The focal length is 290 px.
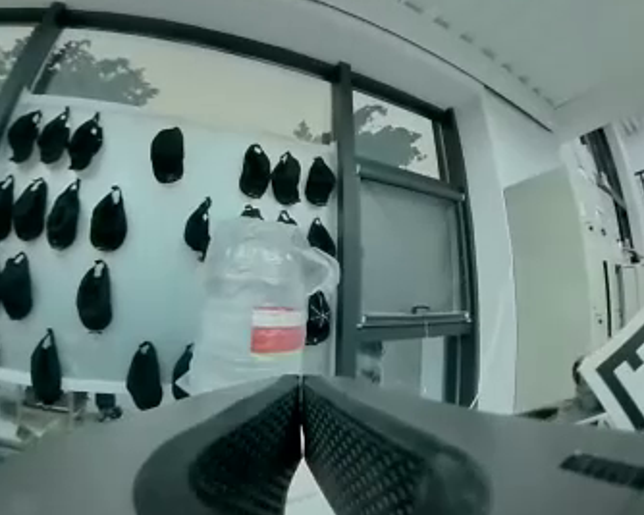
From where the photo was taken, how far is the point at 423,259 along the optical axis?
162.1 centimetres

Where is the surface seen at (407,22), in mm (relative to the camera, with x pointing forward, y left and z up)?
(1413, -548, 1396)

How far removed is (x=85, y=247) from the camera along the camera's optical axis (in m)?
0.944

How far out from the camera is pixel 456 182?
1.879 metres

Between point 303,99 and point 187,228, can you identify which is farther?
point 303,99

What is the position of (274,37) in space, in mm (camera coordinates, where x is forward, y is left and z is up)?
(1337, 241, 1216)

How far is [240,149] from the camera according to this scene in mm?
1277

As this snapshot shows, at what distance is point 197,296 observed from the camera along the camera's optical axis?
44.09 inches

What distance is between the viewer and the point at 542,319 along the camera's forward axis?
4.407 feet

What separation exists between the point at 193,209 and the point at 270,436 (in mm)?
1216

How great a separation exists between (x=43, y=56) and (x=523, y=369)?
3004 millimetres

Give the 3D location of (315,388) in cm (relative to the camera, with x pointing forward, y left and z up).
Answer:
(10.4, 0.2, -4.9)

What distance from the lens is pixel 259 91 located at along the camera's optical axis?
4.549ft

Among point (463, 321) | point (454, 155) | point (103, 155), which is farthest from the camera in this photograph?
point (454, 155)

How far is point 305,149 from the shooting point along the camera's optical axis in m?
1.429

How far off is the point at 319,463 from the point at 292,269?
56.2cm

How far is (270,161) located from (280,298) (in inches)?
35.91

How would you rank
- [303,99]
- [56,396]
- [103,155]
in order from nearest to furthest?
[56,396] → [103,155] → [303,99]

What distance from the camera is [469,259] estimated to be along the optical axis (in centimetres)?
174.3

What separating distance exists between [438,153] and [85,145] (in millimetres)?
2123

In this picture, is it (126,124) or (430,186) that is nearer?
(126,124)

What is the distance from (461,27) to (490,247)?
4.713 ft

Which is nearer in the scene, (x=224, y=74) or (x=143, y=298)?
(x=143, y=298)
